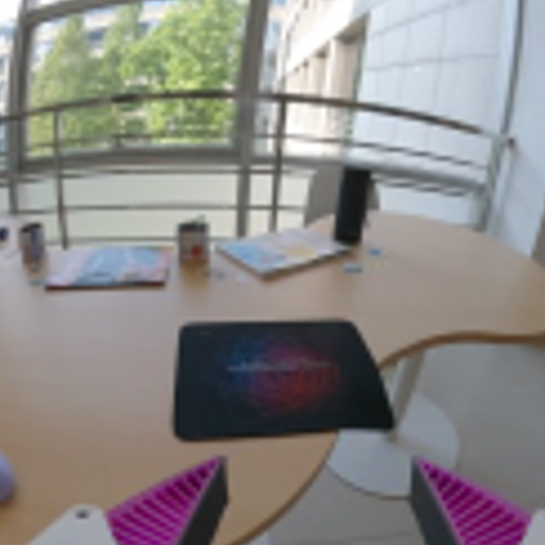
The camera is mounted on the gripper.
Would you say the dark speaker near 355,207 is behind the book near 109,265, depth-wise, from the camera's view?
Yep.
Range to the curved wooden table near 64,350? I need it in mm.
Approximately 562 millimeters.
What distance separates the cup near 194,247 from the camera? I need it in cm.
Approximately 83.9 centimeters.
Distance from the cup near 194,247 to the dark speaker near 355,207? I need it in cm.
Approximately 43.5 centimeters.
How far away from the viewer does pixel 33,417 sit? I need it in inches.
Approximately 16.7 inches.
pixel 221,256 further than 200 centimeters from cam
Nope.
